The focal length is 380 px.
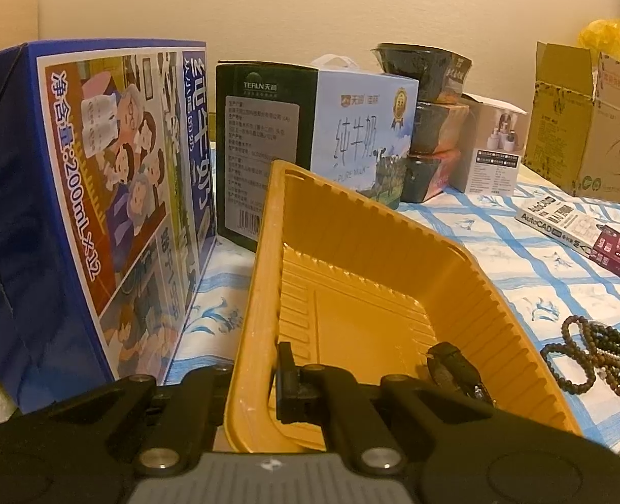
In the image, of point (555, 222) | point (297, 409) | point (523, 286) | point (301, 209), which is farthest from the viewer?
point (555, 222)

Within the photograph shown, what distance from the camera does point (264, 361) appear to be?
0.122 meters

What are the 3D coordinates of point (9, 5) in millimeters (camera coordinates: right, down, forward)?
(-853, -745, 658)

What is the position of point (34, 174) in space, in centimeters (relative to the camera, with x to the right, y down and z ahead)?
(-9.4, -2.8, 10.4)

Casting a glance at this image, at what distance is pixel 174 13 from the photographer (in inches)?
37.39

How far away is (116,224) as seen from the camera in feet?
0.540

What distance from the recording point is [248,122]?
349 mm

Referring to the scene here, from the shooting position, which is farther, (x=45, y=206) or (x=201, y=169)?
(x=201, y=169)

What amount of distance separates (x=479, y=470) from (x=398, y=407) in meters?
0.030

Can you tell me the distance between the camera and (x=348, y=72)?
0.329 m

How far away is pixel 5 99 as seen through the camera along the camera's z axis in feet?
0.288

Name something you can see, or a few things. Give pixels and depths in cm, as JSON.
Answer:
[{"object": "yellow tray", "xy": [260, 291], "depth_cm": 15.3}]

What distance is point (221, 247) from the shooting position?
0.411 metres

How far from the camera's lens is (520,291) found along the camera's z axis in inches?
15.37

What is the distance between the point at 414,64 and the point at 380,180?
19.9cm

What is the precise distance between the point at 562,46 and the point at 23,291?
1205 millimetres

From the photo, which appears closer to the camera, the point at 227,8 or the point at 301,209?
the point at 301,209

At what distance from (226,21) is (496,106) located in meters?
0.837
